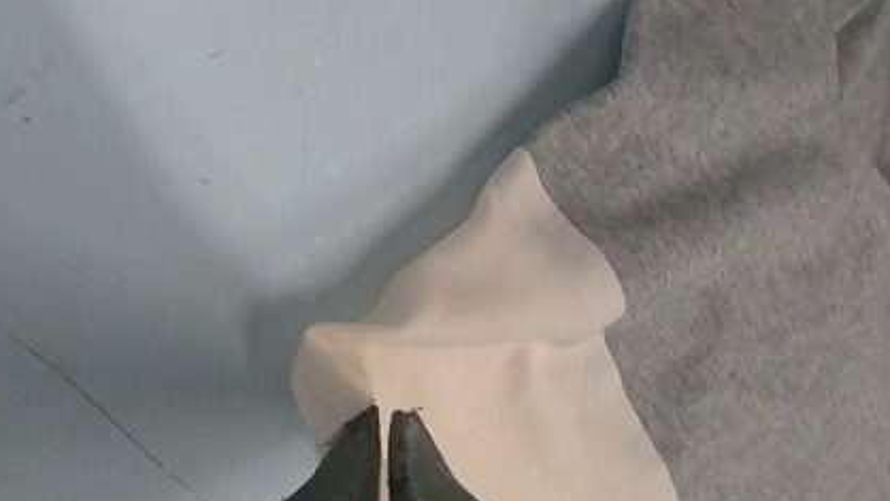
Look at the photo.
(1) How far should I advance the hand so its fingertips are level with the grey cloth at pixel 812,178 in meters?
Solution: Roughly 0.077 m.
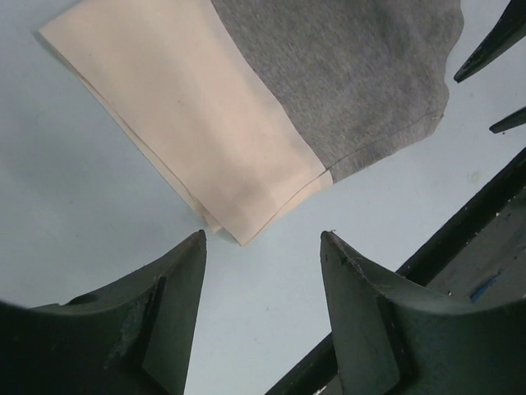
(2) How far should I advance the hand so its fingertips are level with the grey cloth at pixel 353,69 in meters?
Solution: Roughly 0.120 m.
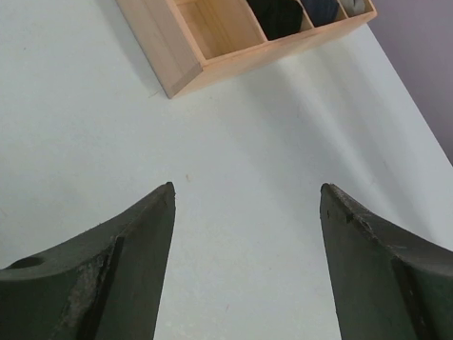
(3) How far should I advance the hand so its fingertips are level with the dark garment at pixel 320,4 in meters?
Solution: Roughly 0.281 m.
